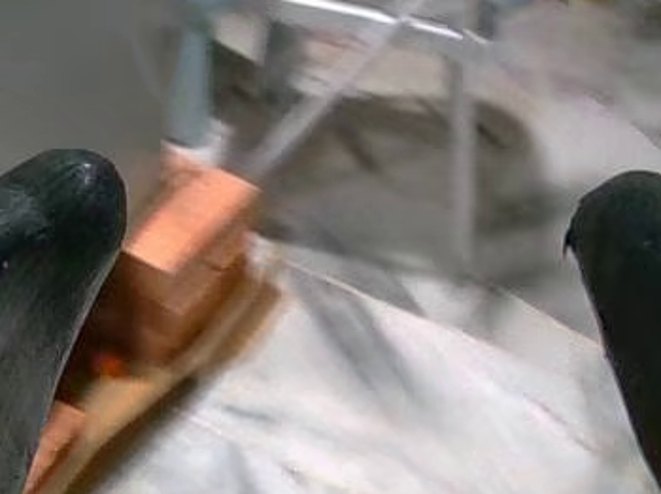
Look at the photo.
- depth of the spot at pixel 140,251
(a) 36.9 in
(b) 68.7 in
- (a)
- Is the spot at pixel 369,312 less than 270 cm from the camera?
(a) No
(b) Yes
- (b)
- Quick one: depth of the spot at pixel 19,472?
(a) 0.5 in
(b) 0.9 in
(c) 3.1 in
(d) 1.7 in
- (c)
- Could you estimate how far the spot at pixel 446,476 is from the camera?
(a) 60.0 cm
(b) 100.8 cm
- (b)
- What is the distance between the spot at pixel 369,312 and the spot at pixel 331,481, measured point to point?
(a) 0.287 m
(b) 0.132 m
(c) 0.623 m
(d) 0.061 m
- (a)
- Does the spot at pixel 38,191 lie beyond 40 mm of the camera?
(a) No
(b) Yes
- (b)
